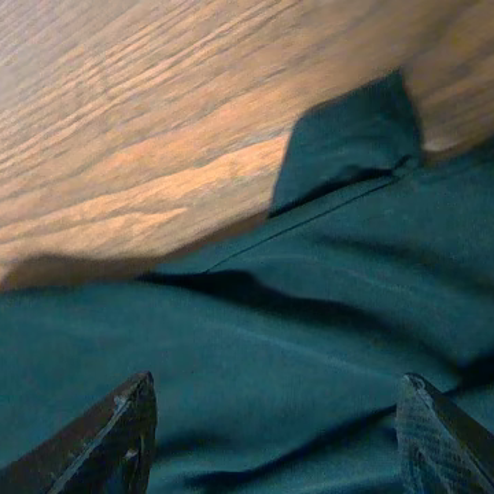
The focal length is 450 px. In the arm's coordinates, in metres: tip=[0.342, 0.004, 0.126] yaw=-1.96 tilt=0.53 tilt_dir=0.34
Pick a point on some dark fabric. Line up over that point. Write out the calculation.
Dark fabric: at (423, 269)
Spot straight below the gripper: (377, 307)
Offset right in the picture ≈ 0.021 m
Offset up in the picture ≈ 0.019 m
Picture right, in the arm's axes = (cos(yaw), sin(yaw)) = (cos(-1.96), sin(-1.96)) = (-0.379, -0.925)
Picture up, in the arm's axes = (-sin(yaw), cos(yaw)) = (0.925, -0.379)
Move = offset right · picture right + offset up · picture up = 0.021 · (-0.379, -0.925) + 0.019 · (0.925, -0.379) = (0.010, -0.027) m
Goal = tip + move = (0.342, 0.004) + (0.010, -0.027) = (0.352, -0.023) m
Length of the move = √(0.010² + (-0.027)²) = 0.029 m
Lined up already (within 0.02 m)? 0.029 ≥ 0.02, so no
